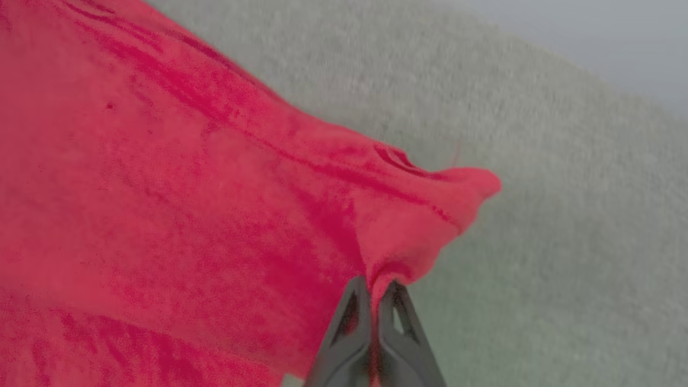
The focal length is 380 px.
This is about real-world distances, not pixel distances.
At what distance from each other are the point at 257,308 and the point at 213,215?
0.154 feet

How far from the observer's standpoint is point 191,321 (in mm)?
163

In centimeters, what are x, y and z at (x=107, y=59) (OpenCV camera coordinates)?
(-11.4, -6.4, 18.9)

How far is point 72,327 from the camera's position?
0.160 metres

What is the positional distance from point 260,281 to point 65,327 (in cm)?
8.4

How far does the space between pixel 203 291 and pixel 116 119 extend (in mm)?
90

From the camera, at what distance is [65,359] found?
157 millimetres

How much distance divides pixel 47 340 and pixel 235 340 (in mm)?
79

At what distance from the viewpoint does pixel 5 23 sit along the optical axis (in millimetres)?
186

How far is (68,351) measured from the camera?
0.518ft

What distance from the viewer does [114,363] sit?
0.158m

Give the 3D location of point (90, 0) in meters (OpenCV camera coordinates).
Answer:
(-0.122, -0.093, 0.190)

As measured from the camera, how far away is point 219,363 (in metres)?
0.160

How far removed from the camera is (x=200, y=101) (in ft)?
0.610
